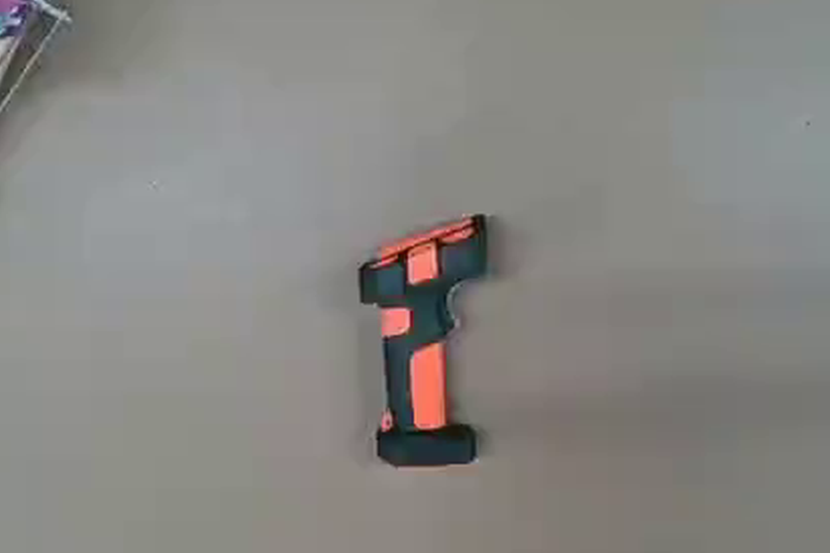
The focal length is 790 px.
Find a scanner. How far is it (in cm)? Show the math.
Position in the image: (419, 340)
Edges: (423, 233), (423, 465)
Size in the image = 465 - 233 = 232 px
Real size ~ 18.0 cm
Depth = focal length * real size / size in the image = 790 * 18.0 / 232 = 61.3 cm
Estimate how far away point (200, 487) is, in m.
0.661
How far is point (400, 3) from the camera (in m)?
0.587
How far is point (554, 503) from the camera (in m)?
0.659
